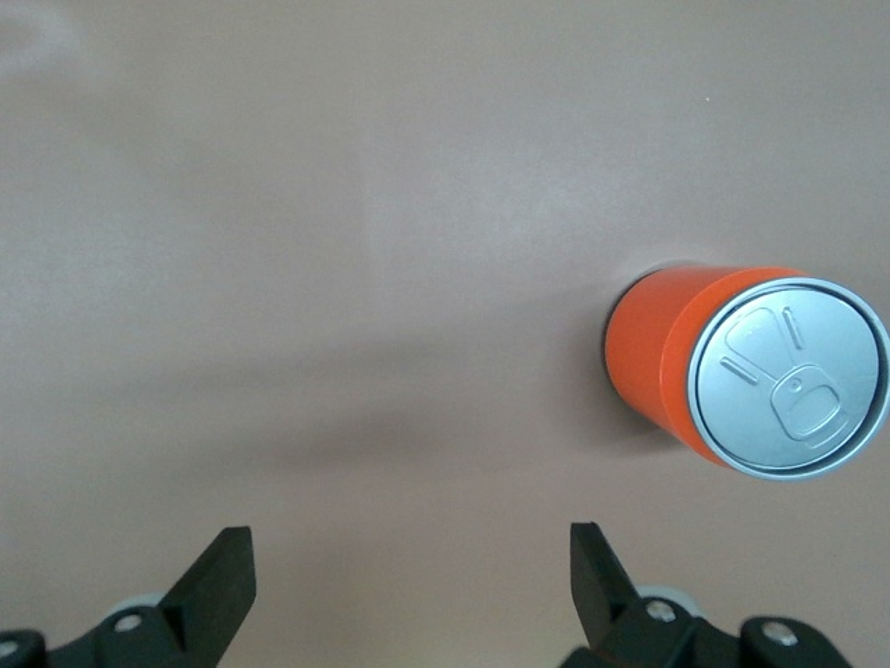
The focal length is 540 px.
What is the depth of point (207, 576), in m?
0.122
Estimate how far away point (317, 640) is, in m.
0.679
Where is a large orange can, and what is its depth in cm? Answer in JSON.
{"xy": [758, 362], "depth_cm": 42.2}
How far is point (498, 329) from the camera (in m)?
0.620
